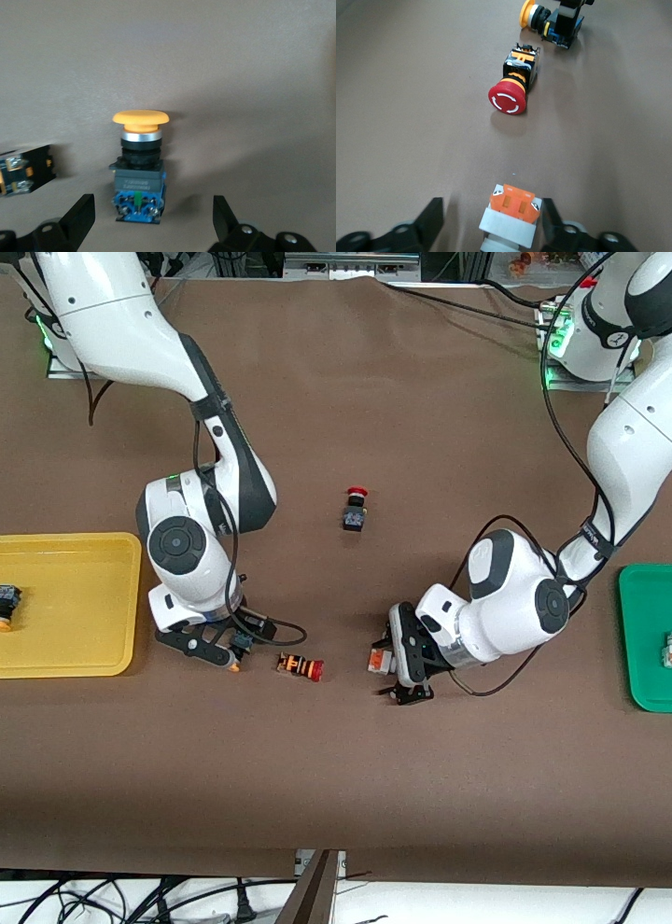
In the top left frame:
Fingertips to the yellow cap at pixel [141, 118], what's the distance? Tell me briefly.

Measured from the fingertips, the yellow cap at pixel [141, 118] is 2.8 inches away.

